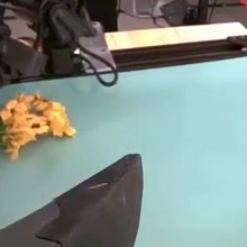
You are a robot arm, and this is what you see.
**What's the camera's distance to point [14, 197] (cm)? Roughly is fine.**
It's roughly 46 cm from the lens.

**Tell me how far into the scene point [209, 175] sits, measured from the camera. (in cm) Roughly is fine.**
It's roughly 46 cm from the lens.

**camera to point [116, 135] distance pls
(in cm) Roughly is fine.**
Depth: 53 cm.

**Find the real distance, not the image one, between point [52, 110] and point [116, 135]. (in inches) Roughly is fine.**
Estimated: 4 in.

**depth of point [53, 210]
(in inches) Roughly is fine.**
Looks like 3 in.

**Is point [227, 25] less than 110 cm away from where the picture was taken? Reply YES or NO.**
YES

